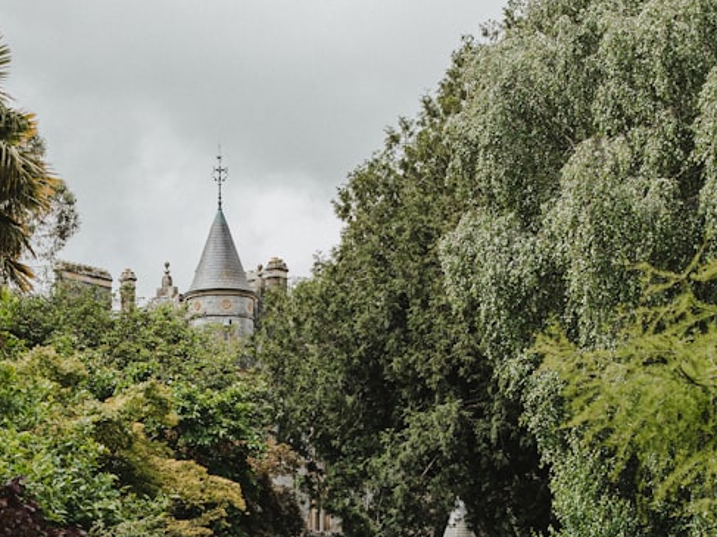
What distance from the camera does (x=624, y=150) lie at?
71.2ft

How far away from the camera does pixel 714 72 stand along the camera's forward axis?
20830 millimetres

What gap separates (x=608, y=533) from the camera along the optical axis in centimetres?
2363

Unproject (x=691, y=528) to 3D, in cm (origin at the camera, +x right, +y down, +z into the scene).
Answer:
(559, 443, 2107)

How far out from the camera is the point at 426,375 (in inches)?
1217

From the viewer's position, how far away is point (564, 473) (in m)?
22.9

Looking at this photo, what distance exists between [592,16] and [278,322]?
16.5 m

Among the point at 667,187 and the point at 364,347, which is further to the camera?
the point at 364,347

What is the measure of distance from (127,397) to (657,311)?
1483cm

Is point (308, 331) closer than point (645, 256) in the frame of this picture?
No

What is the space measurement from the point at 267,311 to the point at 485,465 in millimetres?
13307

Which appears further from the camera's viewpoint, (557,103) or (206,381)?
(206,381)

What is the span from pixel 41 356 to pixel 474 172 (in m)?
10.4

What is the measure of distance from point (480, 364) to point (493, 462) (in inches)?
97.6

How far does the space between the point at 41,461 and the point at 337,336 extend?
14.8 m

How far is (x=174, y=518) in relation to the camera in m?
26.4

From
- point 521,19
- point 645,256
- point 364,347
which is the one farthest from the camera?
point 364,347

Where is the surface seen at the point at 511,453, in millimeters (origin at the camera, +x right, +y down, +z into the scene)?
(3806, 4663, 30793)

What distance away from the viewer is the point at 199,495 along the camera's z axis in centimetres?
2557

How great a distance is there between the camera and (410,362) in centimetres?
3155

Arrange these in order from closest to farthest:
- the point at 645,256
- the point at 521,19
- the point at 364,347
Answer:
1. the point at 645,256
2. the point at 521,19
3. the point at 364,347

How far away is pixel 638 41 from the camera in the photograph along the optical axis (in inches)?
876

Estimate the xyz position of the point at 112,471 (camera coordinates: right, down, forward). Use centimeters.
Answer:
(-514, 426, 2483)
